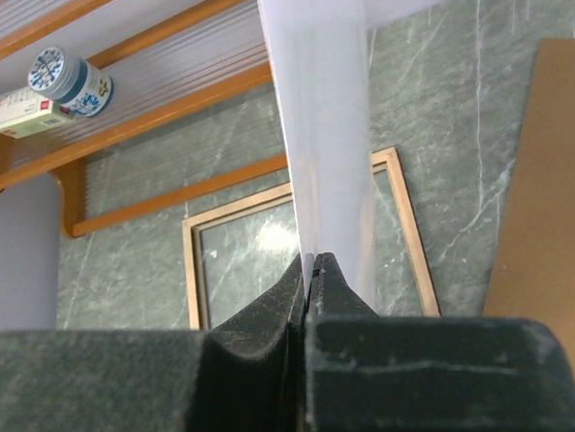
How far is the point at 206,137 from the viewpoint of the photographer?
694 mm

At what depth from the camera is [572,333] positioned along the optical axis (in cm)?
40.5

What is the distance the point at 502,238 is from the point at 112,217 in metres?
0.596

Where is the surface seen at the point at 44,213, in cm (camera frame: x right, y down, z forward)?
(-43.5, -0.6, 80.5)

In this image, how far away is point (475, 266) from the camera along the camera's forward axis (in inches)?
18.39

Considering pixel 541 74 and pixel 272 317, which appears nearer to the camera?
pixel 272 317

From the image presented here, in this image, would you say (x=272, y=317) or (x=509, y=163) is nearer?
(x=272, y=317)

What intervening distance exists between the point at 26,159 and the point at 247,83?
37.2 cm

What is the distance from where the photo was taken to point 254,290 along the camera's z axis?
0.592m

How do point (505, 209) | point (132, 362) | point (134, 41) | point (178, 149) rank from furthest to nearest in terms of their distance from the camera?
1. point (178, 149)
2. point (134, 41)
3. point (505, 209)
4. point (132, 362)

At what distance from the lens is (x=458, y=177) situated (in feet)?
1.634

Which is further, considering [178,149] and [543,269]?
[178,149]

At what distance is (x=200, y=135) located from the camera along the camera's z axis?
0.700 metres

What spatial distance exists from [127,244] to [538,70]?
25.76 inches

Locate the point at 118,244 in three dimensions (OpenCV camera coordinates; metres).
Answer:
(-0.275, 0.046, 0.727)

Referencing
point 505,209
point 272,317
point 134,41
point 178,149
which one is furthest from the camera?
point 178,149

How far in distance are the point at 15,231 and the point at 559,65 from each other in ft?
2.800

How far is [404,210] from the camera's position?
1.648 feet

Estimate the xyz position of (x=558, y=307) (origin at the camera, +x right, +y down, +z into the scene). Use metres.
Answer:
(0.287, 0.097, 0.417)

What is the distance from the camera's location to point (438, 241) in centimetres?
49.2

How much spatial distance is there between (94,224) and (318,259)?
2.264ft

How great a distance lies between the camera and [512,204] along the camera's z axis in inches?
18.15

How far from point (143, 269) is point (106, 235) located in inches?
4.31
